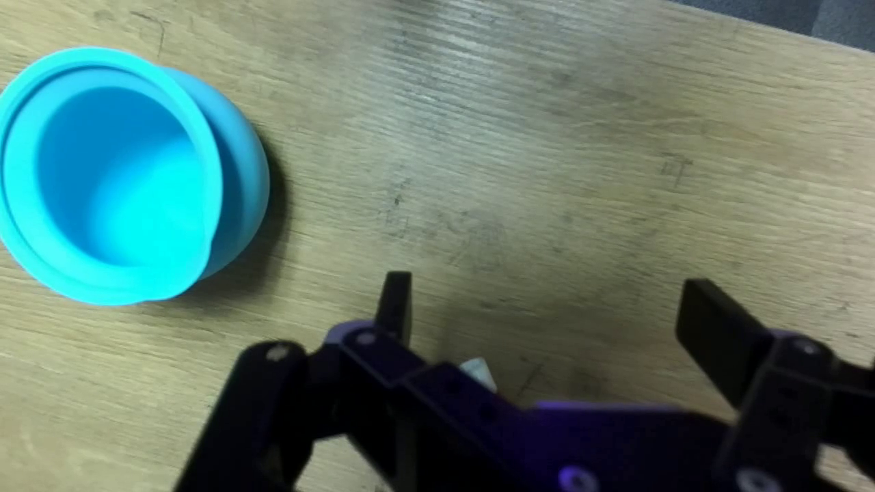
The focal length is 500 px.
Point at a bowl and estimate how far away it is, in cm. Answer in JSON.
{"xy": [135, 183], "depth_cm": 23.0}
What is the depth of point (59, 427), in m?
0.289
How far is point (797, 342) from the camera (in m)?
0.116
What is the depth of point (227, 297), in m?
0.274
